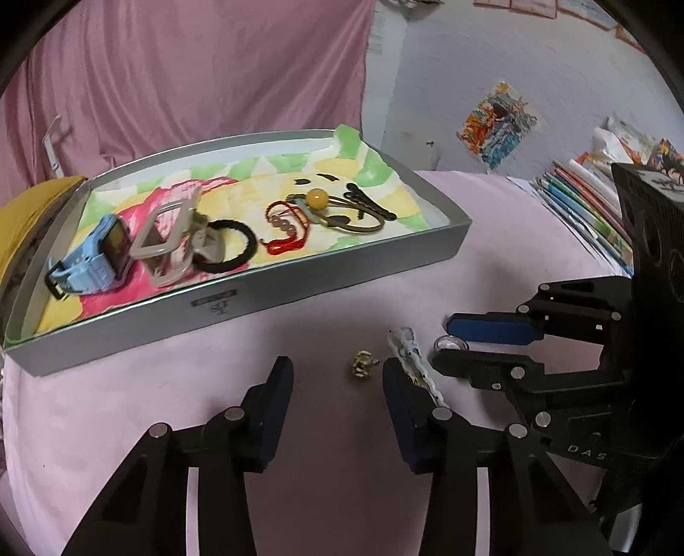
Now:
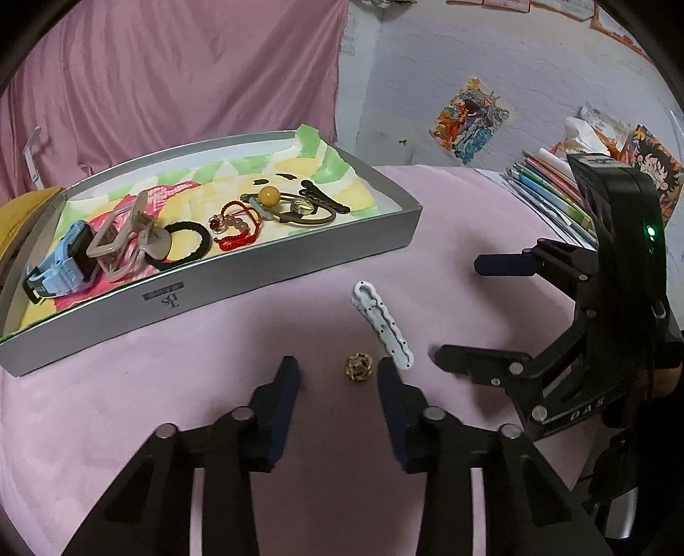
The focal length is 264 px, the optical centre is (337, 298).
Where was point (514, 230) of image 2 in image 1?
[546, 243]
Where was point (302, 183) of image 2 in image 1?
[348, 186]
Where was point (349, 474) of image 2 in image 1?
[402, 485]
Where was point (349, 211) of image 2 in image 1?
[395, 218]
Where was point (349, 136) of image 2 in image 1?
[375, 135]
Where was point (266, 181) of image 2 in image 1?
[308, 181]
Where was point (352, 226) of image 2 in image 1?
[407, 238]
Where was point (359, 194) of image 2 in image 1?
[404, 201]
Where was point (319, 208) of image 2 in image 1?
[366, 214]
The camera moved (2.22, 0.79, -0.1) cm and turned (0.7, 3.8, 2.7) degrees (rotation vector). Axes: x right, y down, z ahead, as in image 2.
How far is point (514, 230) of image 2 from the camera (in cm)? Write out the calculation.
Same point in image 1: (546, 243)
Lens distortion: too large to triangulate
Depth by eye ≈ 28.5 cm
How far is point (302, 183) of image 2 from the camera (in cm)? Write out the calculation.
Same point in image 1: (348, 186)
Lens distortion: too large to triangulate
Depth by eye ≈ 22.9 cm
